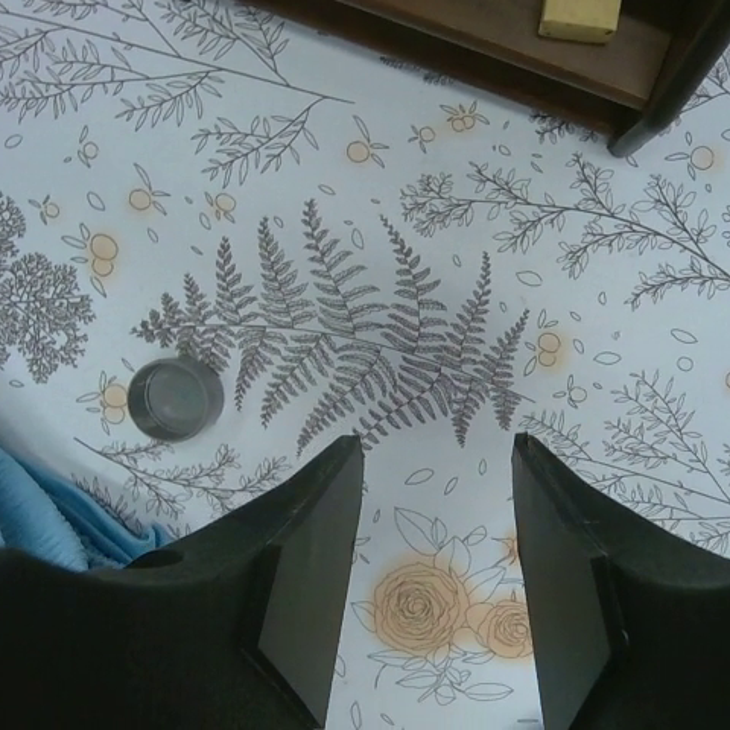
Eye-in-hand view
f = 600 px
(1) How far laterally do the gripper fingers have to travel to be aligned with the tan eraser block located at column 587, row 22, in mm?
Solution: 44mm to the right.
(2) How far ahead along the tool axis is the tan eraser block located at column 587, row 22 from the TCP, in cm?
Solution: Around 10.8cm.
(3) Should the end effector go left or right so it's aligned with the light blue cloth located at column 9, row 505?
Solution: Left.
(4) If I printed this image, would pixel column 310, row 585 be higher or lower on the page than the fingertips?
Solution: Lower.
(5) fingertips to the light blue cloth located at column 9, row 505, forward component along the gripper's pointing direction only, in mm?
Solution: Around 21mm.
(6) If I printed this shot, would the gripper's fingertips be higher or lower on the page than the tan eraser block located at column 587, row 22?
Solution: Lower.
